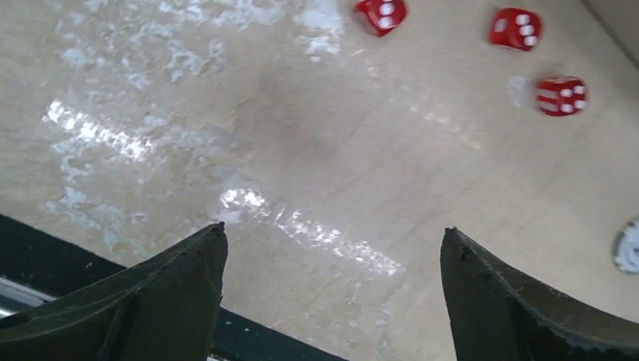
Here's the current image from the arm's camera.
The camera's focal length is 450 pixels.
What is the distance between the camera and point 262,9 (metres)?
0.193 metres.
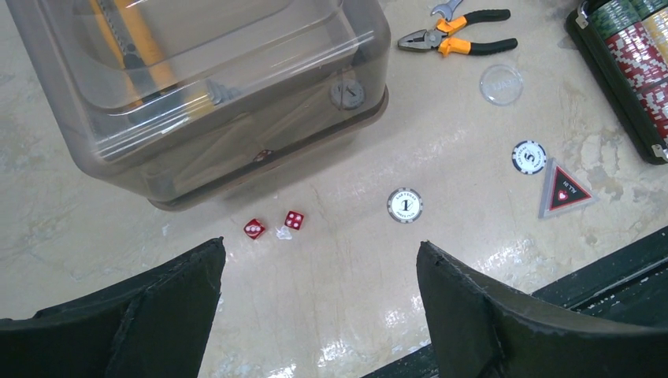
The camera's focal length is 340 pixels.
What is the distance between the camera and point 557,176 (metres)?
0.388 metres.
